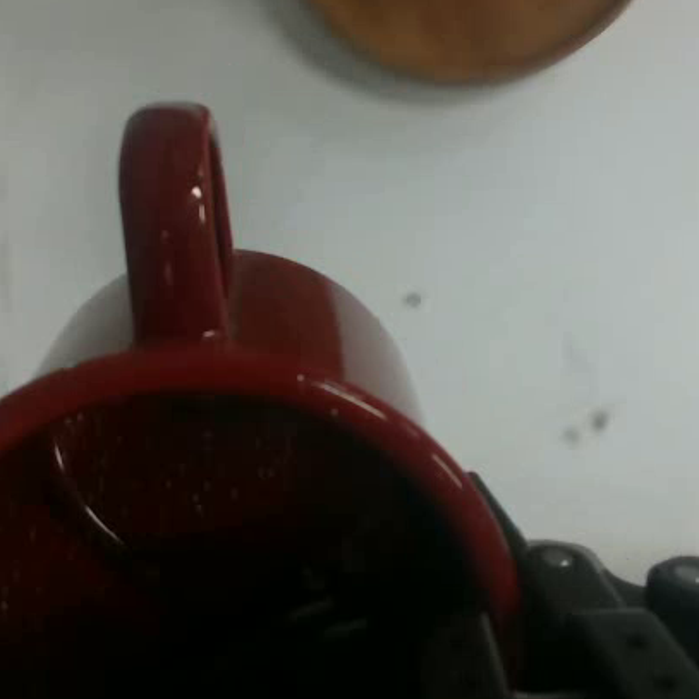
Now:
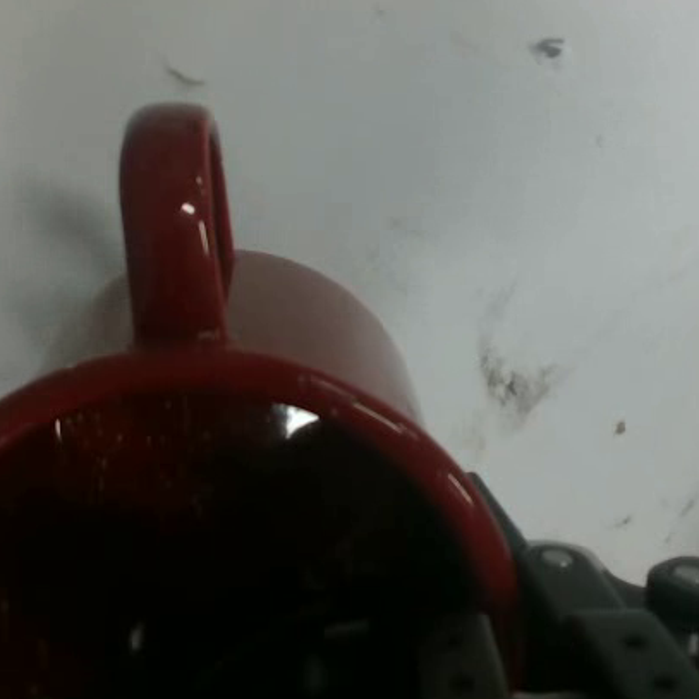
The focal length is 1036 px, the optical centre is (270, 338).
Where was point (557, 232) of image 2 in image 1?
[426, 411]
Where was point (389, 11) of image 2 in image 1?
[321, 261]
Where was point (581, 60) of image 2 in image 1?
[443, 302]
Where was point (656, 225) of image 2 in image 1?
[492, 412]
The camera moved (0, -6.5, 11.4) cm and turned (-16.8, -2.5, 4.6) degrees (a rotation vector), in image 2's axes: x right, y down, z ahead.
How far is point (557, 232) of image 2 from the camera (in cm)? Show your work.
In image 1: (426, 411)
Lens distortion: small
Without the rotation = (426, 411) rotated by (16.8, 2.5, -4.6) degrees = (470, 88)
Shift in y = 88 - 232 = -144 px
Pixels from centre = 88 - 338 = -250 px
Depth = (focal length × move down - pixels from centre × move ahead) / shift = (1036 × (-6.5) - (-250) × 11.4) / (-144) = (-6734 - (-2850)) / (-144) = -3884 / (-144) = 27.0 cm
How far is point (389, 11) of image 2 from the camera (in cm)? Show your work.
In image 1: (321, 261)
Lens distortion: small
Without the rotation = (321, 261) rotated by (16.8, 2.5, -4.6) degrees = (352, -67)
Shift in y = -67 - 11 = -78 px
Pixels from centre = -67 - 338 = -405 px
Depth = (focal length × move down - pixels from centre × move ahead) / shift = (1036 × (-6.5) - (-405) × 11.4) / (-78) = (-6734 - (-4617)) / (-78) = -2117 / (-78) = 27.1 cm
